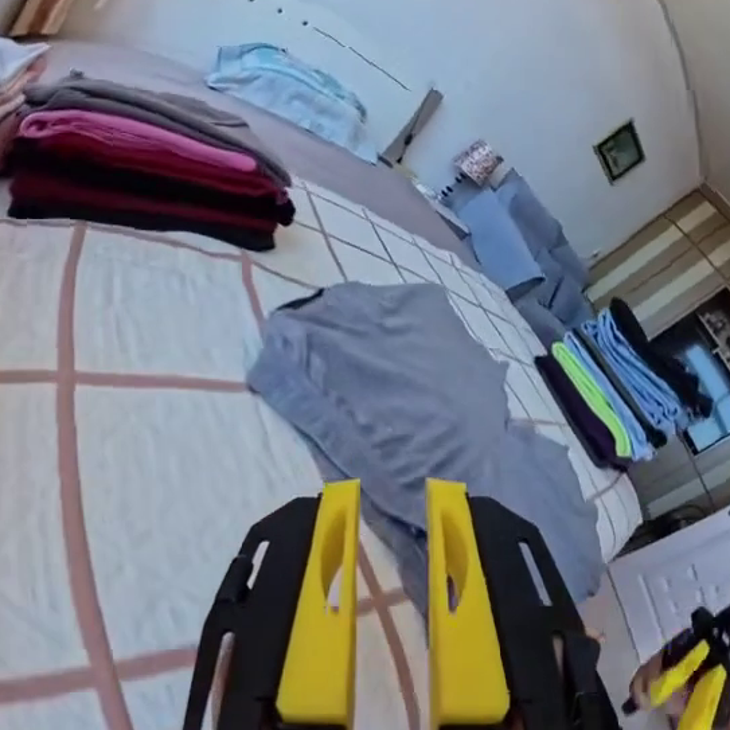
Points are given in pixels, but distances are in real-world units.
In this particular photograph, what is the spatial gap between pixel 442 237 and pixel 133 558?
140.0 centimetres

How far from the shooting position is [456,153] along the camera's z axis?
7.598ft

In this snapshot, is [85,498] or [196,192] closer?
[85,498]

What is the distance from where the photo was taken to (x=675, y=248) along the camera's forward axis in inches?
123.81

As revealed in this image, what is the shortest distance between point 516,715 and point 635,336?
3.464 feet

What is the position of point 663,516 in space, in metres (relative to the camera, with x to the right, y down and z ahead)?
(2.747, 1.159, 2.585)

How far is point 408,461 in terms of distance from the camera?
1.085 feet

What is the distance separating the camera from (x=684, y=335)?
3.038 m

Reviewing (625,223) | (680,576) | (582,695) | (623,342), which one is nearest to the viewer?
(582,695)

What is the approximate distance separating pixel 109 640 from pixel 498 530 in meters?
0.184

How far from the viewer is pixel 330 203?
2.656ft

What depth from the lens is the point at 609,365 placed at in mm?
877

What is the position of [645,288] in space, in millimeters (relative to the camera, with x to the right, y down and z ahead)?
(2859, -1015, 3367)

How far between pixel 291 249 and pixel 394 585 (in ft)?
1.486

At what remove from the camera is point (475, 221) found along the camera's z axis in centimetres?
240.9

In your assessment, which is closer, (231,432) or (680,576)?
(231,432)

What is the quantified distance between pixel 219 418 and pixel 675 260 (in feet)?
14.809

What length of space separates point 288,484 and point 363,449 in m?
0.082

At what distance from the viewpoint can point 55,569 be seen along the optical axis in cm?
13.1

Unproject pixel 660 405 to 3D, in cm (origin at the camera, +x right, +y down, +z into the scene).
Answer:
(72.9, 4.5, 77.1)

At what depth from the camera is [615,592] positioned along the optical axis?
1.862m

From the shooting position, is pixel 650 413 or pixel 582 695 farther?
pixel 650 413

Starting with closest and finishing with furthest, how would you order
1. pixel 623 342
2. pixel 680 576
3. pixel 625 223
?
pixel 623 342 → pixel 680 576 → pixel 625 223
